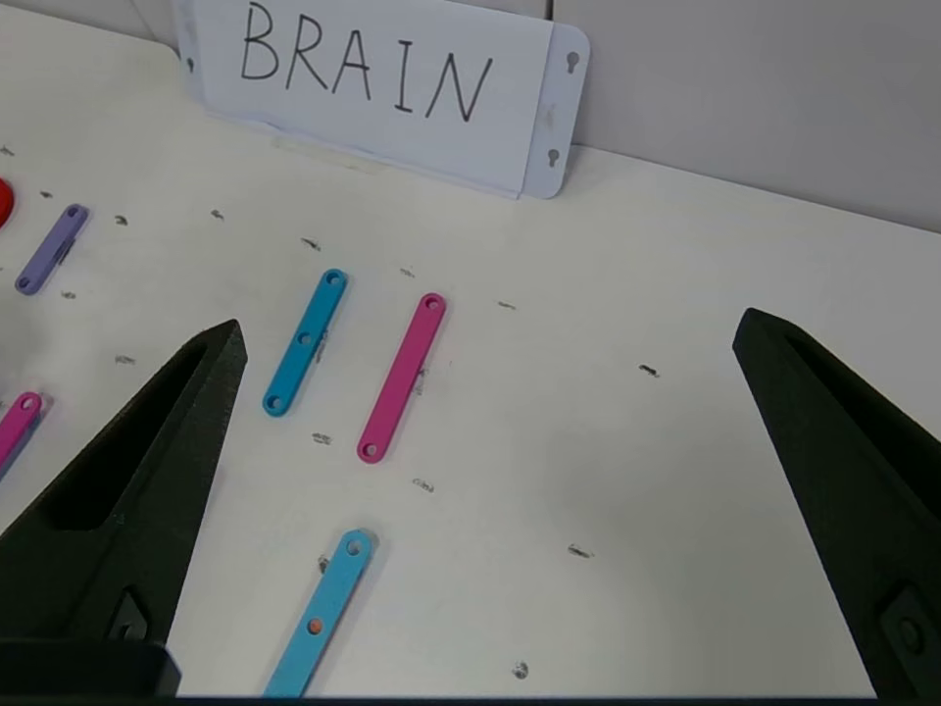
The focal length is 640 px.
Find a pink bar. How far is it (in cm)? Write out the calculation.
Position in the image: (412, 354)
Edge pixels: (366, 462), (438, 294)
Size in the image = sqrt((438 - 366)**2 + (462 - 294)**2) = 183 px
True size ~ 12.9 cm
Distance = focal length * true size / size in the image = 640 * 12.9 / 183 = 45.1 cm
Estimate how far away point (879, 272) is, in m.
0.429
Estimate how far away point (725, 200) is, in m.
0.466
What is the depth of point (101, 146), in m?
0.568
